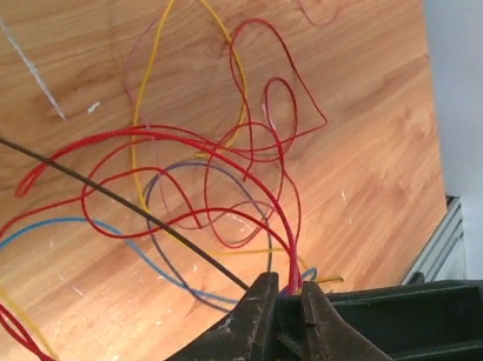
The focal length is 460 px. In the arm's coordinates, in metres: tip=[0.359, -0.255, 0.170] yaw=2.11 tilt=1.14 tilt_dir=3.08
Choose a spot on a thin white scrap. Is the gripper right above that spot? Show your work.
Thin white scrap: pixel (0, 21)
Spot straight below the gripper: (58, 252)
Error right in the image ≈ -0.033 m
Error up in the image ≈ 0.113 m
Image right, in the arm's axes = (cos(yaw), sin(yaw)) = (cos(2.11), sin(2.11)) = (-0.513, 0.858)
Image up, in the arm's axes = (-sin(yaw), cos(yaw)) = (-0.858, -0.513)
Move = error right · image right + error up · image up = -0.033 · (-0.513, 0.858) + 0.113 · (-0.858, -0.513) = (-0.080, -0.086) m
Target = tip + move = (0.359, -0.255) + (-0.080, -0.086) = (0.279, -0.341) m
Distance to move = √((-0.080)² + (-0.086)²) = 0.117 m
Lined up (within 0.02 m)? 0.117 ≥ 0.02, so no
